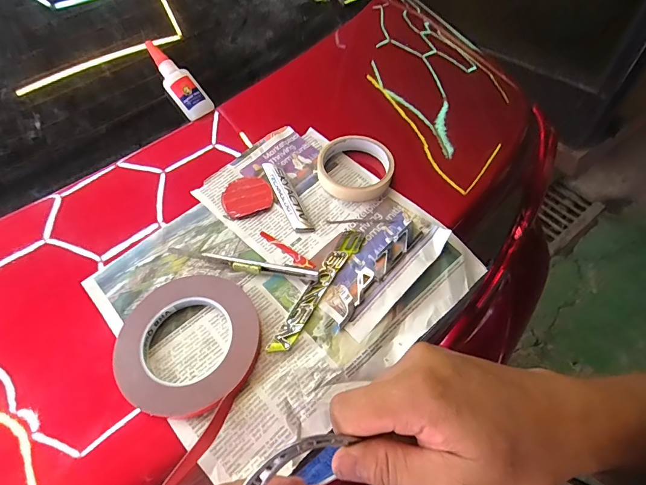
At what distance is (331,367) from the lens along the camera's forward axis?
322 millimetres

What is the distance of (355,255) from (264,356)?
134 millimetres

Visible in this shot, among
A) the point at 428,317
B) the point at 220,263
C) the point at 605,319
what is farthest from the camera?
the point at 605,319

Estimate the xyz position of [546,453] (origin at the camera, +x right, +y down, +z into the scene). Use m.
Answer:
(0.111, 0.105, 0.186)

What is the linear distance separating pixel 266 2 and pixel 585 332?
1572mm

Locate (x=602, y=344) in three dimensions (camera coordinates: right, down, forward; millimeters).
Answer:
(1063, 387, 1420)

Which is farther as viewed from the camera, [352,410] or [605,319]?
[605,319]

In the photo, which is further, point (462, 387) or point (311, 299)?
point (311, 299)

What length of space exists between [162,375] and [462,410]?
256 mm

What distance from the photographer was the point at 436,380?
0.193 metres

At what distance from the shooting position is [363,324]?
34.4 cm

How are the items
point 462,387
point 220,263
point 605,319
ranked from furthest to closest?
1. point 605,319
2. point 220,263
3. point 462,387

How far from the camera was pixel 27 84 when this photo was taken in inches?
18.18

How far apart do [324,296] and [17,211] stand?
14.76 inches

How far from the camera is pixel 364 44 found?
1942 mm

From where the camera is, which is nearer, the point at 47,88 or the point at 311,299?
the point at 311,299

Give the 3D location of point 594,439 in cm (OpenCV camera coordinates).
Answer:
(14.5, 10.5, 19.9)

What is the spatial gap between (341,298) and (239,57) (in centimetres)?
40.1

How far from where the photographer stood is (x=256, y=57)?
555 mm

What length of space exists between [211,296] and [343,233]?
148 mm

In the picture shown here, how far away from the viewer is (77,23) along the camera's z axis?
49.7 cm

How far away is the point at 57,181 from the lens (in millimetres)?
452

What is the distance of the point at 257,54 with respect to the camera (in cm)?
55.7
